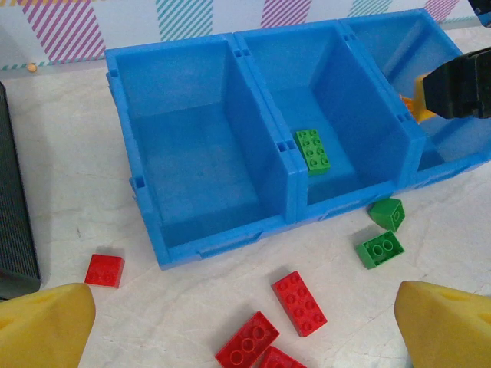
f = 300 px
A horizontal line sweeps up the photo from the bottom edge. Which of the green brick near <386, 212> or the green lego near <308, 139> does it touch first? the green brick
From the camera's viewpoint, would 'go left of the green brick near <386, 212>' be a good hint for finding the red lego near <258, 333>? yes
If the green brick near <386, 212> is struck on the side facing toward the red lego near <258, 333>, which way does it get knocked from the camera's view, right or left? right
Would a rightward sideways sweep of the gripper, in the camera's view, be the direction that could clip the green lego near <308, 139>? yes
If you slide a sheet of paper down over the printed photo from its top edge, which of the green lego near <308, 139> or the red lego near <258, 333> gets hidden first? the green lego
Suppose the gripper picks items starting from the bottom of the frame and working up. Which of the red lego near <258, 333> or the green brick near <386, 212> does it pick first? the red lego
